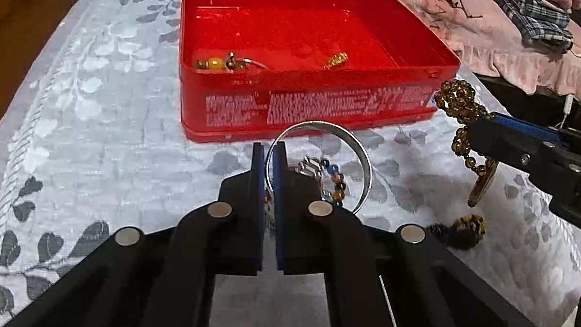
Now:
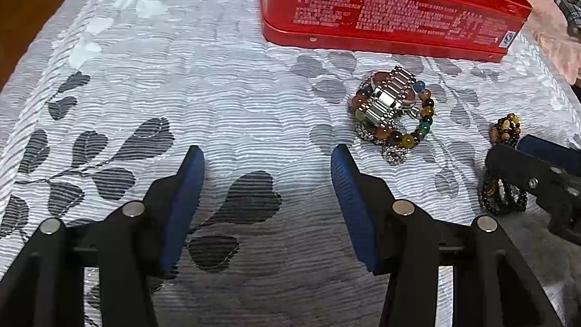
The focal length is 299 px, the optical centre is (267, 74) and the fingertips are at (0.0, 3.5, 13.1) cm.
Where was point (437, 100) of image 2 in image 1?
[352, 179]
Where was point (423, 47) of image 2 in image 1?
[342, 125]
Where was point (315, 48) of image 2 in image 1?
[232, 142]
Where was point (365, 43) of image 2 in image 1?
[279, 132]
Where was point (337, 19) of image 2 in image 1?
[246, 119]
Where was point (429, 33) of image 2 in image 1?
[344, 114]
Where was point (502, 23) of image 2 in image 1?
[425, 88]
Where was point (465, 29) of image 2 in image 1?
[384, 103]
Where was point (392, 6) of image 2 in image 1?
[299, 100]
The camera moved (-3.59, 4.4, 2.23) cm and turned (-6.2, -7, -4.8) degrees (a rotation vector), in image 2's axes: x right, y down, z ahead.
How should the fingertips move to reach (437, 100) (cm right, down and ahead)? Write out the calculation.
Match in image 1: (352, 179)
Lens distortion: too large to triangulate
Estimated depth ≈ 18.4 cm
Right of the camera ≈ 11.9 cm
Down from the camera ≈ 1.8 cm
From the fingertips = (right, down, depth) - fingertips = (11.9, 1.8, 18.4) - (0.0, 3.5, 13.1) = (11.9, -1.7, 5.3) cm
Between the fingers? no
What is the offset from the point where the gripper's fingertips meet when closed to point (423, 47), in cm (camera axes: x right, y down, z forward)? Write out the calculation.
Match in image 1: (342, 125)
Lens distortion: too large to triangulate
Estimated depth ≈ 20.9 cm
Right of the camera ≈ 12.1 cm
Down from the camera ≈ -2.1 cm
From the fingertips = (right, down, depth) - fingertips = (12.1, -2.1, 20.9) - (0.0, 3.5, 13.1) = (12.1, -5.6, 7.8) cm
Between the fingers? no
